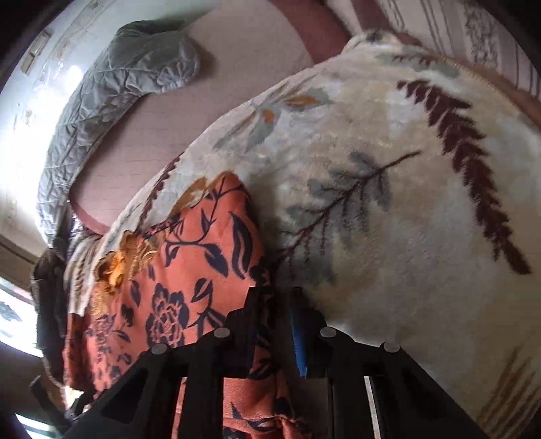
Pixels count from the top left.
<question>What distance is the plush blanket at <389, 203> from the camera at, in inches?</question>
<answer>4.6</answer>
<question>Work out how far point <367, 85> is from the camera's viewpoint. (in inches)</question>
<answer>6.6</answer>
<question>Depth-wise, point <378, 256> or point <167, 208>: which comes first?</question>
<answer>point <378, 256></answer>
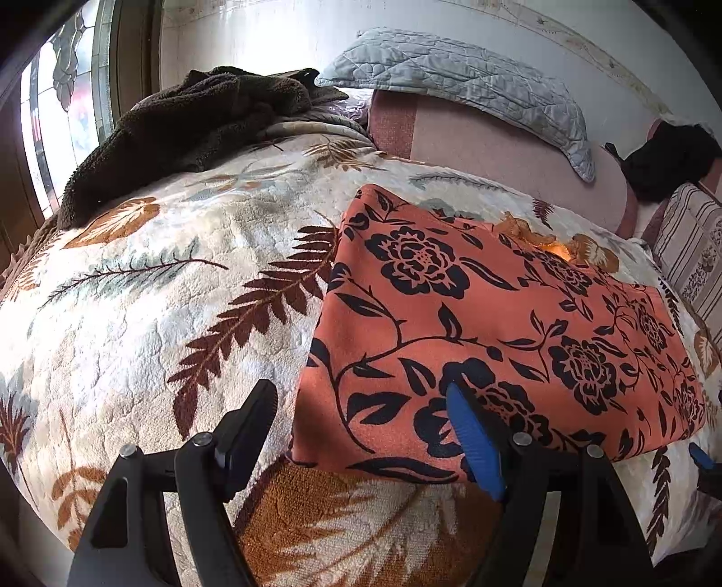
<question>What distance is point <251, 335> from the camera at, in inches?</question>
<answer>6.4</answer>
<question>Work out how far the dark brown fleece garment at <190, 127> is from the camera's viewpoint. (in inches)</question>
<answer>12.7</answer>
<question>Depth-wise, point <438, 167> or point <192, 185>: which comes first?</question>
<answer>point <192, 185></answer>
